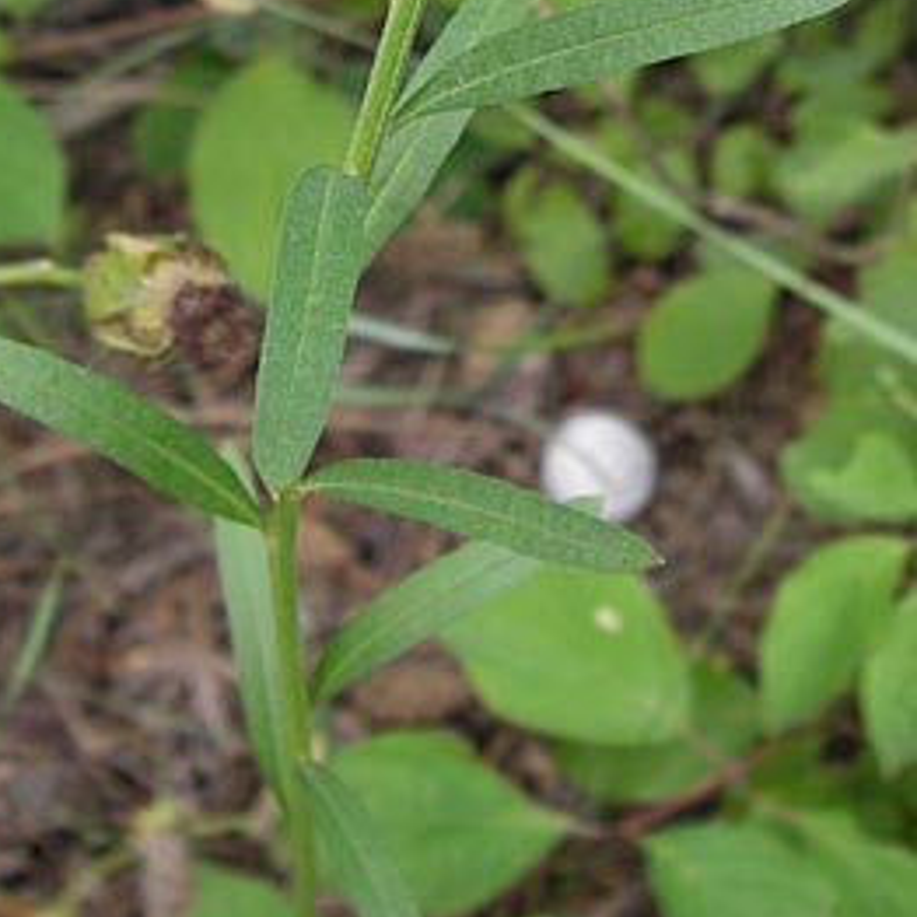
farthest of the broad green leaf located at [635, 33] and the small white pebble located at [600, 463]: The small white pebble.
